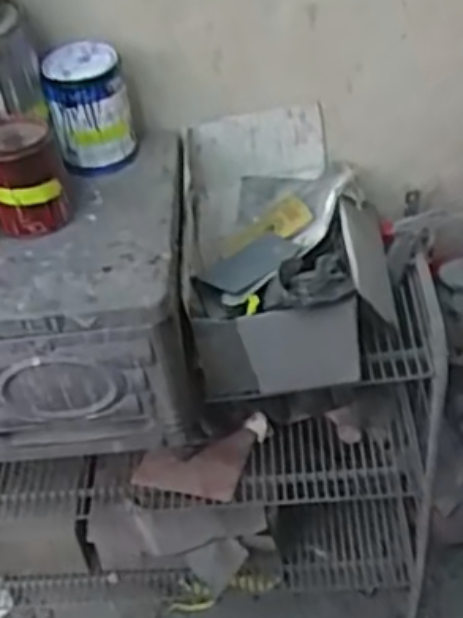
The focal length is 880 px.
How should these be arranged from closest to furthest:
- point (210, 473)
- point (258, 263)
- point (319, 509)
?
point (258, 263)
point (210, 473)
point (319, 509)

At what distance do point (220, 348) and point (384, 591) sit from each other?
699 mm

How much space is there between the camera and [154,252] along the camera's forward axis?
43.03 inches

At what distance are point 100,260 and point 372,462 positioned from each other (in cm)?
62.4

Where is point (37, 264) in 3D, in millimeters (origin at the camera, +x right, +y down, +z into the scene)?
(-235, -52, 1081)

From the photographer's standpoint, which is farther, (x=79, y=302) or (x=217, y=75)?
(x=217, y=75)

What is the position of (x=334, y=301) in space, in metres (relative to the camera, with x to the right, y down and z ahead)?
(0.127, -0.008, 1.094)

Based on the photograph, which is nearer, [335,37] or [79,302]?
[79,302]

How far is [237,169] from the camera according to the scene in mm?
1360

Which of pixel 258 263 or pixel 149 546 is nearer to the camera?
pixel 258 263

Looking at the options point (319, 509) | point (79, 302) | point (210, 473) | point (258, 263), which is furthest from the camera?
point (319, 509)

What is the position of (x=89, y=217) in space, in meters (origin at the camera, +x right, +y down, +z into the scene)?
(-0.178, -0.113, 1.128)

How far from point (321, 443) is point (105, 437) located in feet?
1.507

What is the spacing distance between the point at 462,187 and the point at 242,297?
18.58 inches

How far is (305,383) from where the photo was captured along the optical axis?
45.38 inches

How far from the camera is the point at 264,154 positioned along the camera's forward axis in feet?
4.416

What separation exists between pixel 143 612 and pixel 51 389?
699mm

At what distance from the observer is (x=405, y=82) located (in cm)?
132.9

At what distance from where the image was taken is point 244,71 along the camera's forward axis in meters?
1.295

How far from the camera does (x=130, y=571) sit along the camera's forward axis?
155.6 cm

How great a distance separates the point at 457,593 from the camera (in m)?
1.594

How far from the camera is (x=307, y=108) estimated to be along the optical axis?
4.335 ft

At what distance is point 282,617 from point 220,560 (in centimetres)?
28.5
